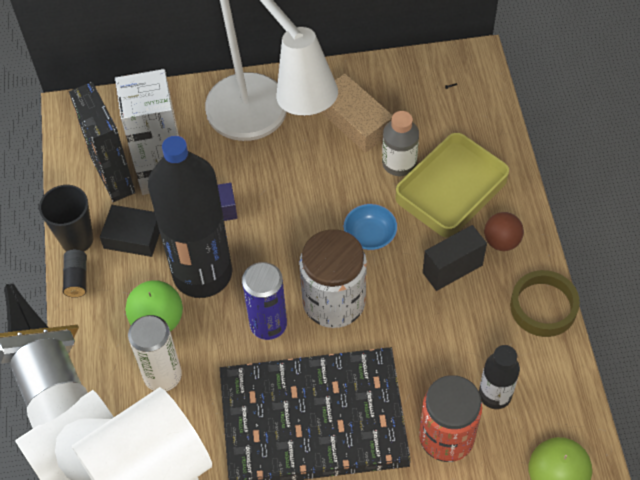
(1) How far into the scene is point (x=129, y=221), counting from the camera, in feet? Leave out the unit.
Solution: 5.6
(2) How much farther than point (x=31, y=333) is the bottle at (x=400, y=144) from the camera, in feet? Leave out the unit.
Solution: 0.9
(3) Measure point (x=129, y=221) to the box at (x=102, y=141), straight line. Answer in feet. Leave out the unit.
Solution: 0.4
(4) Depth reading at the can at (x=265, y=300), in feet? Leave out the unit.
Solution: 5.0
